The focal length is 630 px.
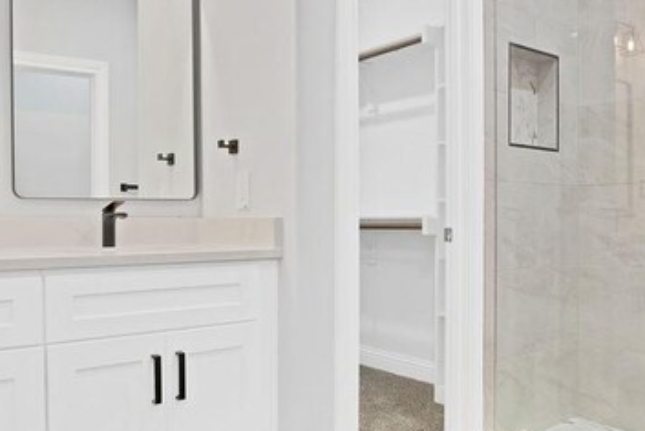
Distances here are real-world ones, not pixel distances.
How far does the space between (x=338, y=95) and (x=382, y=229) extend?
1.71 m

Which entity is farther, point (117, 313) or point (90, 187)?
point (90, 187)

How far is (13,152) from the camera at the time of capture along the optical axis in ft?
6.55

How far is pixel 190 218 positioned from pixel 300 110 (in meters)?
0.67

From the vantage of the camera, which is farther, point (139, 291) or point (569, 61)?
point (569, 61)

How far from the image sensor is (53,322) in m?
1.57

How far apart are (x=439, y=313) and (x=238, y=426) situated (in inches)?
55.3

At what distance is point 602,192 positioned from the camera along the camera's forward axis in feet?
9.78

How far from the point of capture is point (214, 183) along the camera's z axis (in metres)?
2.36

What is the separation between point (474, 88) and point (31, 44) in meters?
1.68

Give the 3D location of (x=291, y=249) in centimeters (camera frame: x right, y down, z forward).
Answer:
(-11, 11, 202)

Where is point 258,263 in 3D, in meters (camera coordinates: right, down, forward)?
(-0.21, 0.16, 2.00)

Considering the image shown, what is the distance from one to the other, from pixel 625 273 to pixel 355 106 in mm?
1576

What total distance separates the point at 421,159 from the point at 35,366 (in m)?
2.57

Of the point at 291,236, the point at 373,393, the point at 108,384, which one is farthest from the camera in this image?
the point at 373,393

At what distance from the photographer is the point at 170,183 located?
2.36 m

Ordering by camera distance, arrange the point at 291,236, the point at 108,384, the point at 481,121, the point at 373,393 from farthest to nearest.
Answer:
the point at 373,393 → the point at 481,121 → the point at 291,236 → the point at 108,384

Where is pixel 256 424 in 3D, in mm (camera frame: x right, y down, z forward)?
(-214, 670, 1971)

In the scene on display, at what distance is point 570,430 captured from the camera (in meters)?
2.80

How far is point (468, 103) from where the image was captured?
8.54ft

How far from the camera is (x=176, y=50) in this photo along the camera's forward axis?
238 centimetres

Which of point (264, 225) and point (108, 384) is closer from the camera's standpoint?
point (108, 384)

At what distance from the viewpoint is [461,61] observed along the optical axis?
262 centimetres
